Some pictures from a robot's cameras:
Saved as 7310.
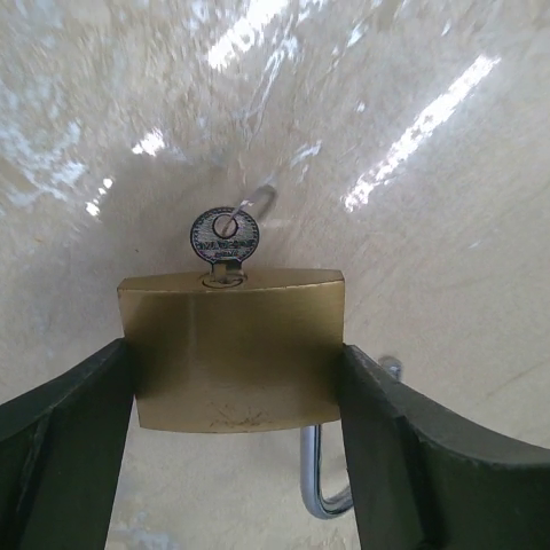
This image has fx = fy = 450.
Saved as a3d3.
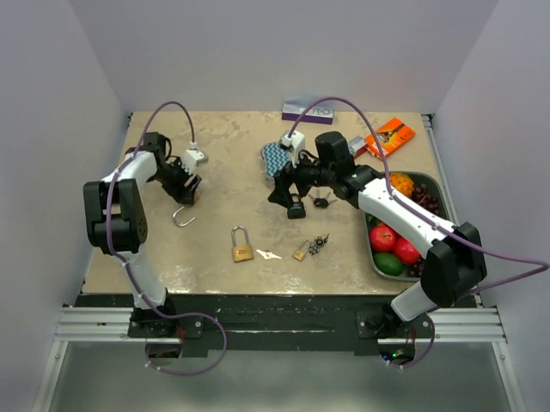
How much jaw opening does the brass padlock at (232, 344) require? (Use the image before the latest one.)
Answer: 2.4 inches.
